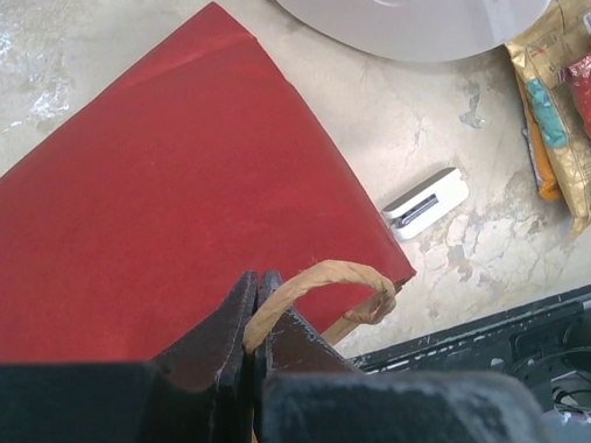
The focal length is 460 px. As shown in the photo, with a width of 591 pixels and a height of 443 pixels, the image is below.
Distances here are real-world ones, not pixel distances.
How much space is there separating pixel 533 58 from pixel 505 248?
0.756 ft

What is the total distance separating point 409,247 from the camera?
1.744ft

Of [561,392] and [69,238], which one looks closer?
[69,238]

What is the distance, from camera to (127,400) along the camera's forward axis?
0.104 feet

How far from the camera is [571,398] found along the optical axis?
61.4cm

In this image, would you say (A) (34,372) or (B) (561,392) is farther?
(B) (561,392)

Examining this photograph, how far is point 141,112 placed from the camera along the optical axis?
27.4 centimetres

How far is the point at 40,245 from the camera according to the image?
0.233 meters

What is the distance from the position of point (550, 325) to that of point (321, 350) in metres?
0.618

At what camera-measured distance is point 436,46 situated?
0.426 m

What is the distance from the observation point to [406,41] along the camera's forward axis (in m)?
0.435

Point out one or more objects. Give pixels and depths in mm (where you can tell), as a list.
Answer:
- red paper [140, 188]: 246 mm
- twine handle [316, 278]

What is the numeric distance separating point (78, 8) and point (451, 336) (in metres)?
0.536

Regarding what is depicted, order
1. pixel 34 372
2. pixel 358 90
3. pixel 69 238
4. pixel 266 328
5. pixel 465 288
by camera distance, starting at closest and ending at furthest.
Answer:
pixel 34 372
pixel 266 328
pixel 69 238
pixel 358 90
pixel 465 288

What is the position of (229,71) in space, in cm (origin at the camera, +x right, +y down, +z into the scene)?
(-4.6, -10.3, 30.6)

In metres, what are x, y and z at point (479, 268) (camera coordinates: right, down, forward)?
(0.228, 0.058, 0.568)

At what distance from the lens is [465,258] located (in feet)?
1.838

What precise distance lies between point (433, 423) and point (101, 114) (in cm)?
28.3
